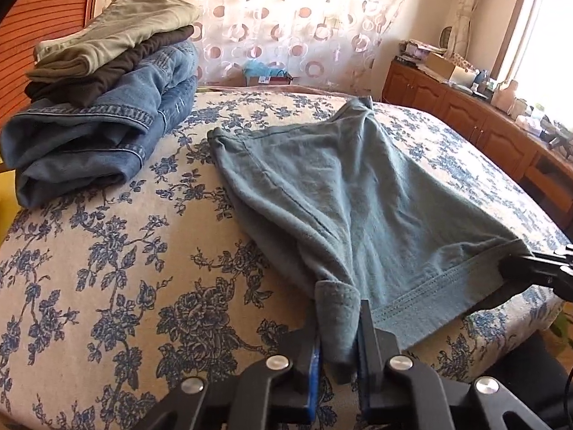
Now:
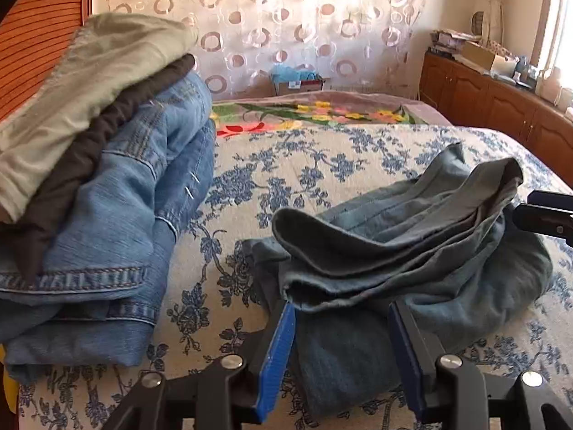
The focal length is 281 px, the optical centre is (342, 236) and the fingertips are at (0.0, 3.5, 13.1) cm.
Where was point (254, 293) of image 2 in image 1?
[210, 159]
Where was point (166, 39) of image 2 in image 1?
[181, 11]
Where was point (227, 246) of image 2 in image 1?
[196, 140]
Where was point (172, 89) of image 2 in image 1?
[178, 44]
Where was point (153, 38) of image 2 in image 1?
[173, 9]
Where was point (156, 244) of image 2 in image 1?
[157, 116]
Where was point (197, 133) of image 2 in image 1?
[186, 79]
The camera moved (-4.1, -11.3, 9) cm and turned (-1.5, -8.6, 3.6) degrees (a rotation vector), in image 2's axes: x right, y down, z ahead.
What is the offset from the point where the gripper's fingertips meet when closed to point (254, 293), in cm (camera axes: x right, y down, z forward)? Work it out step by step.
Match in image 1: (210, 159)
Lens distortion: too large to triangulate
Depth by eye ≈ 17.4 cm
Right of the camera ≈ -5.8 cm
Down from the camera ≈ 3.8 cm
Offset = (right, down, depth) − fingertips = (-5.8, 3.8, 17.4) − (0.0, 3.5, 13.1) = (-5.8, 0.3, 4.3) cm
Would closing now pinch that exact spot? no
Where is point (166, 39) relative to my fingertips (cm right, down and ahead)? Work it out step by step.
Match in image 1: (181, 11)
Lens distortion: too large to triangulate
Depth by eye ≈ 14.5 cm
Right of the camera ≈ -13.8 cm
Down from the camera ≈ -15.3 cm
Offset = (right, down, depth) − fingertips = (-13.8, -15.3, 14.5) − (0.0, 3.5, 13.1) = (-13.8, -18.8, 1.4) cm
Would closing now pinch that exact spot? no
